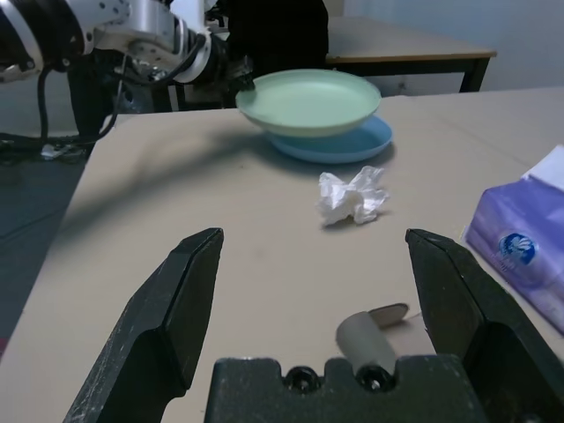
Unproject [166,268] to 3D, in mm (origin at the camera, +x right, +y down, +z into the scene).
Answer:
(-31, 16, 93)

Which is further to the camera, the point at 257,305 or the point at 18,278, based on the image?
the point at 18,278

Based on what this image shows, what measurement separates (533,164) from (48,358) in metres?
0.578

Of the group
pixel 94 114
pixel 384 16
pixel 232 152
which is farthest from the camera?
pixel 384 16

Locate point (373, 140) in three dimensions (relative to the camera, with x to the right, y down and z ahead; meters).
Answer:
(0.129, -0.099, 0.486)

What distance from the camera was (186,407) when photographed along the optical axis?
190 millimetres

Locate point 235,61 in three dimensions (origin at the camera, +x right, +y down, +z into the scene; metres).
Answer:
(-0.058, -0.186, 0.427)

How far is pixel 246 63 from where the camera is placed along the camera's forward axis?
0.433 meters

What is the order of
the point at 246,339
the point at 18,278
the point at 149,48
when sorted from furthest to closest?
the point at 18,278 → the point at 149,48 → the point at 246,339

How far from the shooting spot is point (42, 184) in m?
1.938

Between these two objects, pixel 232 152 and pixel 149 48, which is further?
pixel 232 152

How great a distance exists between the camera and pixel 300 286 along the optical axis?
0.269 m

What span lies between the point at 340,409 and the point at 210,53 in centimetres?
40.9

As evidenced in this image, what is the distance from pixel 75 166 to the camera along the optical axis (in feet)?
6.991

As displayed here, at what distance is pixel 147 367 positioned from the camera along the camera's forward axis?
76 millimetres

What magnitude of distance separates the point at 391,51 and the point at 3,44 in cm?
117.7

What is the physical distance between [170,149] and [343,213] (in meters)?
0.262

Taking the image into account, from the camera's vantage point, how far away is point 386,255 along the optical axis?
11.98 inches

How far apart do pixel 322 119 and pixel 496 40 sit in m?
1.646

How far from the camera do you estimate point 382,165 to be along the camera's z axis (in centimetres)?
45.3

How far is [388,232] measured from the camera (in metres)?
0.332

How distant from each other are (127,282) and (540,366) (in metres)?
0.264

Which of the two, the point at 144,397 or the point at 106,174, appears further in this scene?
the point at 106,174
